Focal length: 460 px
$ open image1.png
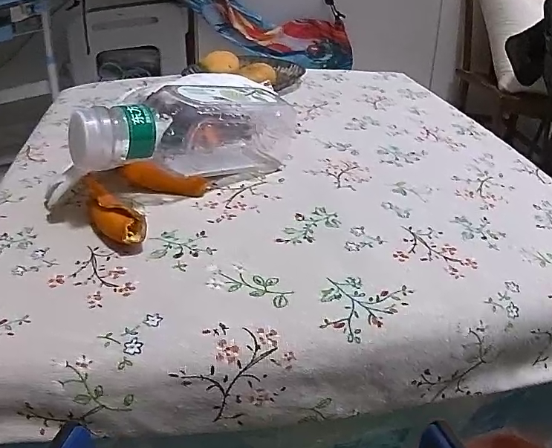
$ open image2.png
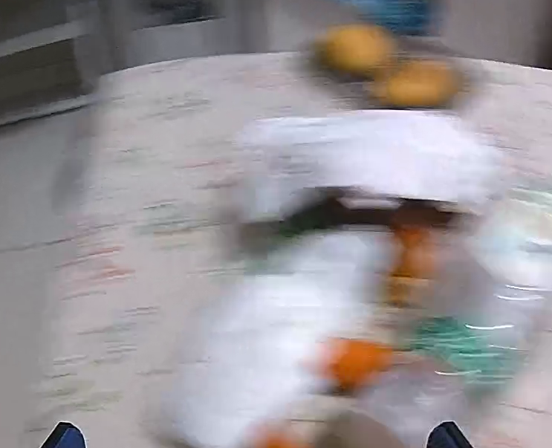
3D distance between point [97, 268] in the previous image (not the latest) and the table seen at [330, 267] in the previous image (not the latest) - 132 mm.
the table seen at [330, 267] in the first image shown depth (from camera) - 255 mm.
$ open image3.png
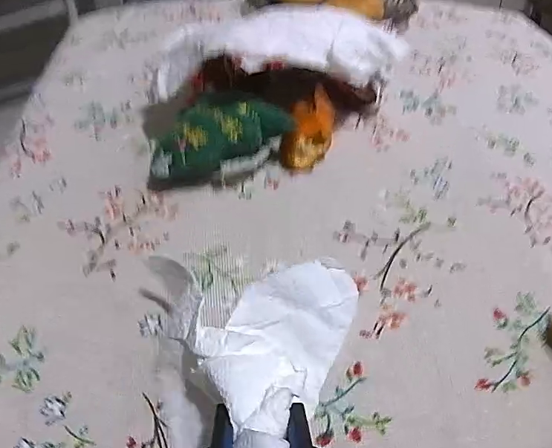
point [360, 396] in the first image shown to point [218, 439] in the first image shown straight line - 80 mm.
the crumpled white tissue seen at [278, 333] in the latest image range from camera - 137 mm.
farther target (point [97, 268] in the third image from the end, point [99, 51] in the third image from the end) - Point [99, 51] in the third image from the end.
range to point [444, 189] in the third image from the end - 348 mm.
